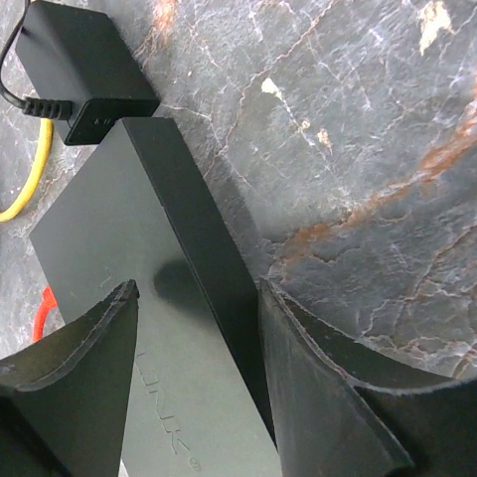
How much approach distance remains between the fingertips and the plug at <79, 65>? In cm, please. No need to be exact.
Approx. 6 cm.
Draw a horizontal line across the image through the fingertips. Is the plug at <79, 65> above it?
Yes.
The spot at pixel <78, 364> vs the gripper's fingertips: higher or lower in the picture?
The spot at pixel <78, 364> is lower in the picture.
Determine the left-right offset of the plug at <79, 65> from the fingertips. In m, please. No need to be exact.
Best guess: 0.04 m to the left.
